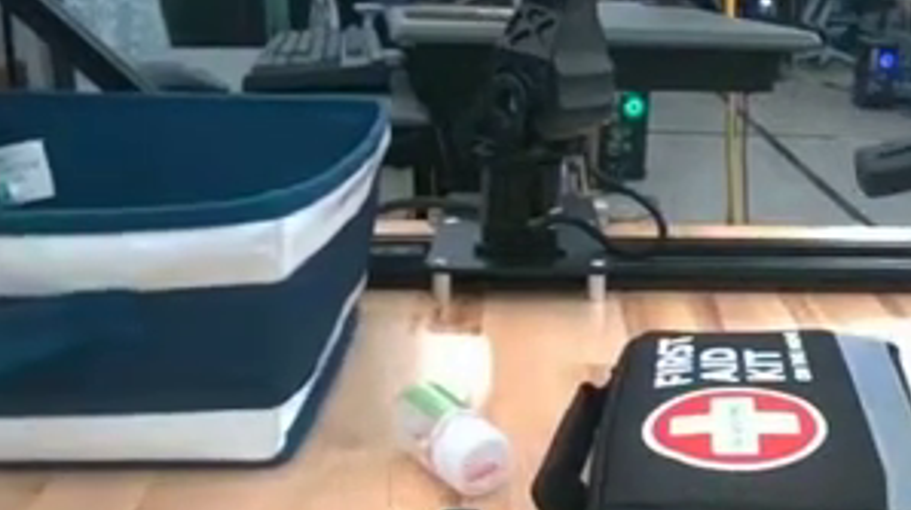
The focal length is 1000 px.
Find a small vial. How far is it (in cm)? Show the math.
Location: (450, 438)
Endpoints: (398, 395), (504, 483)
Span in pixels = √((504 − 398)² + (483 − 395)²) = 138 px
Actual span ≈ 6.5 cm
Distance from the camera = focal length × actual span / span in pixels = 1000 × 6.5 / 138 = 47.1 cm
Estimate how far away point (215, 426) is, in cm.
43.6
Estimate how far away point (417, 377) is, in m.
0.56
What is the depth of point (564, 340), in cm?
61.2
